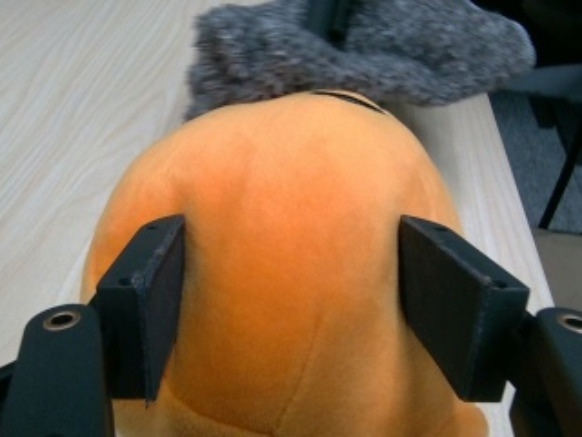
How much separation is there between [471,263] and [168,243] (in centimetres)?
5.9

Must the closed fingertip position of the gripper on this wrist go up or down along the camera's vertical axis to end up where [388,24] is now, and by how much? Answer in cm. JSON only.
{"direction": "up", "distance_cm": 9.4}

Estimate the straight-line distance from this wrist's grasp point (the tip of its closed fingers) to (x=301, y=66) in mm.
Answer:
81

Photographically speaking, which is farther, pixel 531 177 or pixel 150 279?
pixel 531 177

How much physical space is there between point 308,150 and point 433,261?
1.52 inches

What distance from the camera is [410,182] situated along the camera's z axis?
11.2cm

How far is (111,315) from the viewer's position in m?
0.065

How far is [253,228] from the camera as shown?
9.0 centimetres

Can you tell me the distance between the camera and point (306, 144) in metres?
0.099

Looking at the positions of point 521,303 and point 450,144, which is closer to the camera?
point 521,303

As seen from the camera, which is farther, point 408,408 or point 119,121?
point 119,121

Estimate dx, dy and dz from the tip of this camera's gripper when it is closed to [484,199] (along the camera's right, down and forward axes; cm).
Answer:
(10.6, -1.8, 11.2)

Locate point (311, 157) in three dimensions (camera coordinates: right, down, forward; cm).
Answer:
(0.5, -1.5, 9.7)

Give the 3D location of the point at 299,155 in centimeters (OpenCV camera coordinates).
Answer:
(0.2, -1.5, 9.8)

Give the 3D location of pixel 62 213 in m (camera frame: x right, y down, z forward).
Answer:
(-0.133, -0.003, 0.219)

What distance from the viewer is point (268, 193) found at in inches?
3.67

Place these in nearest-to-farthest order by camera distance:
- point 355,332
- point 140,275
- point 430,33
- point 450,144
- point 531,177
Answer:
1. point 140,275
2. point 355,332
3. point 430,33
4. point 450,144
5. point 531,177

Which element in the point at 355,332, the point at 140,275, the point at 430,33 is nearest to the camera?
the point at 140,275

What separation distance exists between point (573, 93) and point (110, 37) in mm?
1491

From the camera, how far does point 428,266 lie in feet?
0.277

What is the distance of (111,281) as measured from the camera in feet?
0.217

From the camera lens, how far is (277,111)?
0.366 ft

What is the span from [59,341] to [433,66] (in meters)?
0.190

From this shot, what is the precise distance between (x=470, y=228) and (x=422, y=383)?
138 millimetres

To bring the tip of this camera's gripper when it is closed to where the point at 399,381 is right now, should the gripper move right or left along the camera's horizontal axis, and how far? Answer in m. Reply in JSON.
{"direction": "right", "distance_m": 0.025}

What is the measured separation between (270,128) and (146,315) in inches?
2.34

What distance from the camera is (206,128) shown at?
11.4cm
